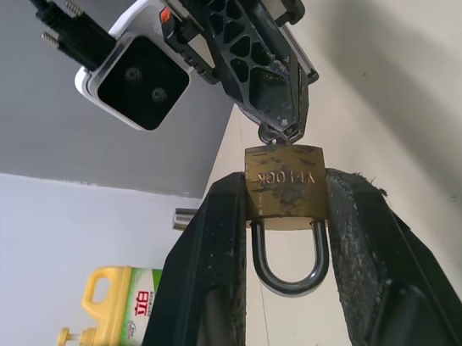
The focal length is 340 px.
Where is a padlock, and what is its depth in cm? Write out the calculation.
Position in the image: (286, 175)
Opposite edges: (284, 144), (293, 295)
Apparent size = √((293 − 284)² + (295 − 144)²) = 151 px
True size ≈ 4.2 cm
Depth = focal length × true size ÷ apparent size = 340 × 4.2 ÷ 151 = 9.5 cm
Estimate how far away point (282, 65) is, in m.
0.110
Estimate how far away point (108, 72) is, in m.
0.158
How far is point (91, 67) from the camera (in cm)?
15.5
